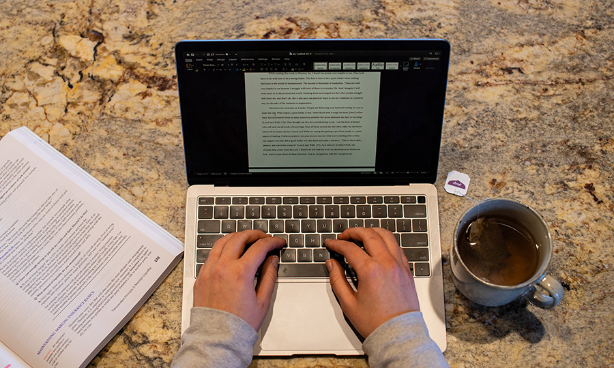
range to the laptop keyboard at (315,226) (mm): 626
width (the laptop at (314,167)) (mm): 292
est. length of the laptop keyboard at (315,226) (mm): 270
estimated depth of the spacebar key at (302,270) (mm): 611
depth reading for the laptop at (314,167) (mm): 635
